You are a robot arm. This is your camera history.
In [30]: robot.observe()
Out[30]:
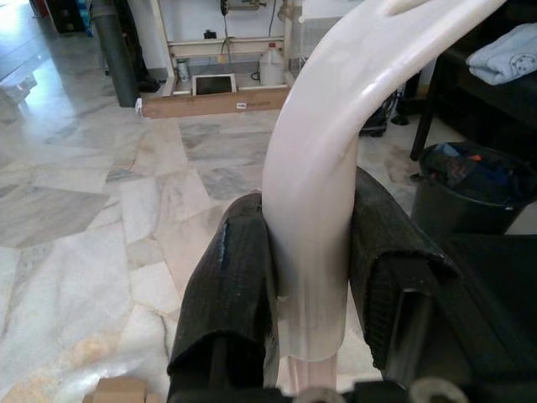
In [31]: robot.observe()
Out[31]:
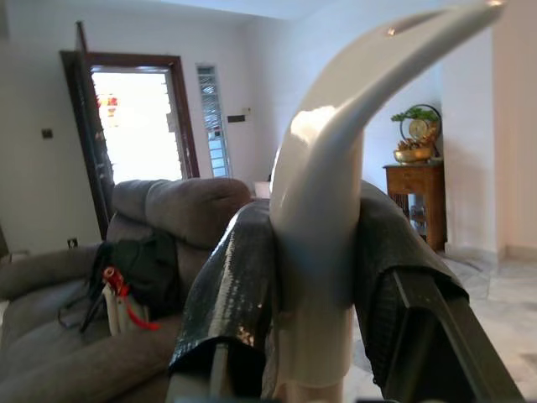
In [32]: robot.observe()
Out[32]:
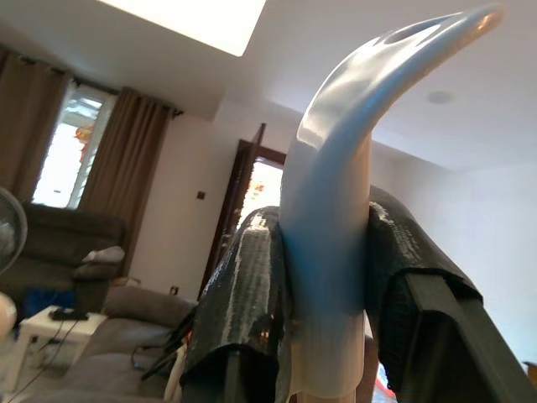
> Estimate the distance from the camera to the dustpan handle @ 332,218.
~7.1 centimetres.
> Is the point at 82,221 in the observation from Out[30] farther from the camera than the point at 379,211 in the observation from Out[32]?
Yep.
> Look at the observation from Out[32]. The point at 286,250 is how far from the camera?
~7.6 centimetres.
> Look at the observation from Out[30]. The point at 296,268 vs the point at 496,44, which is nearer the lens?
The point at 296,268.
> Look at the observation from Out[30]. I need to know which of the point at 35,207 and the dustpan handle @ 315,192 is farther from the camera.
The point at 35,207.
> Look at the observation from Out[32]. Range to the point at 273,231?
~7.1 centimetres.
